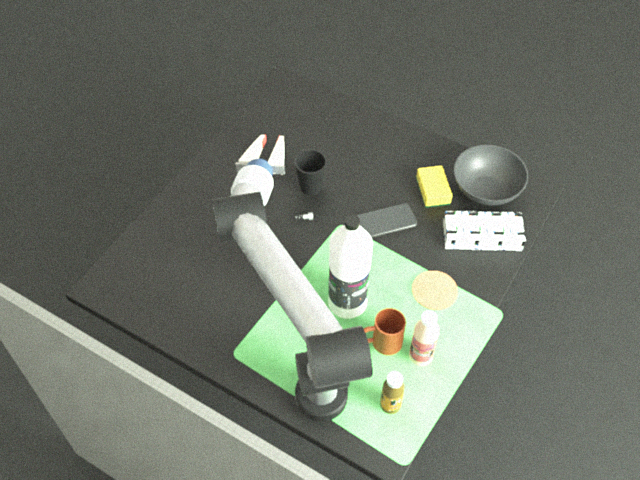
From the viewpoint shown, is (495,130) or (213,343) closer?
(213,343)

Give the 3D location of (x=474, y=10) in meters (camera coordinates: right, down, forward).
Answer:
(0.653, -0.970, 3.406)

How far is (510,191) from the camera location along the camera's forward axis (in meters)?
2.017

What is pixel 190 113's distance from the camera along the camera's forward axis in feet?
10.012

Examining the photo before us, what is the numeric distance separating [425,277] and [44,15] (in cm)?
229.4

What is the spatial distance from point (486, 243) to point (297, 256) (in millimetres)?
449

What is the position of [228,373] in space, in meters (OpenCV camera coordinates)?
(-0.197, 0.288, 1.739)

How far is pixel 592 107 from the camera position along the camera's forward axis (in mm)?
3078

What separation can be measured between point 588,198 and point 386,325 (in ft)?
4.416

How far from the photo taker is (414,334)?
1677mm

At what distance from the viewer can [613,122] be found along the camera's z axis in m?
3.033

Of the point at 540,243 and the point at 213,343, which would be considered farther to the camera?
the point at 540,243

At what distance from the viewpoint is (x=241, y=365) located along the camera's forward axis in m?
1.751

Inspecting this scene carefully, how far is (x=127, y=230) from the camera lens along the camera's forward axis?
1959mm

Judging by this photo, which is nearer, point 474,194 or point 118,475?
point 474,194

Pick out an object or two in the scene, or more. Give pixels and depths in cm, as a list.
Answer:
- box (483,230): 191.3 cm
- coaster (434,290): 185.8 cm

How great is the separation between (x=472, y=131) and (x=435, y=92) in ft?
0.779

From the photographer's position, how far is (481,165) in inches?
81.18
